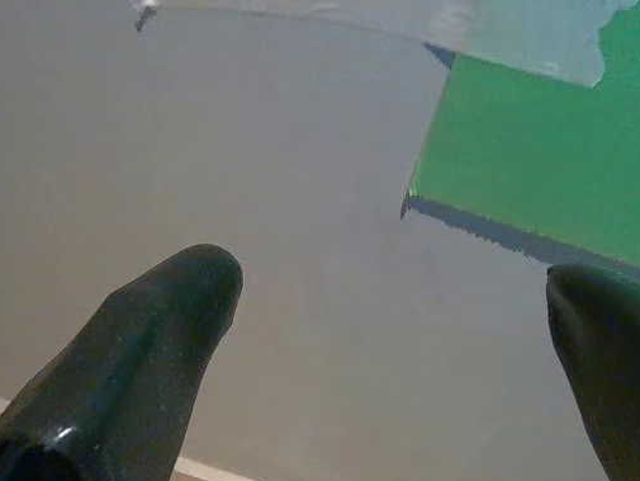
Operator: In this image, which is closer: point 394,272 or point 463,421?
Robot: It looks like point 394,272 is nearer.
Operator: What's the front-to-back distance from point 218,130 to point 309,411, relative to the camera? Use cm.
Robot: 19.9 cm farther.
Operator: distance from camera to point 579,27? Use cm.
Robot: Estimated at 21.2 cm.
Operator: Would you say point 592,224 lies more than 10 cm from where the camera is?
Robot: yes
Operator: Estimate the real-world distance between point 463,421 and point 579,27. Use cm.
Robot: Best guess: 34.8 cm.
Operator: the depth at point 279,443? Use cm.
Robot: I'd estimate 57.2 cm.
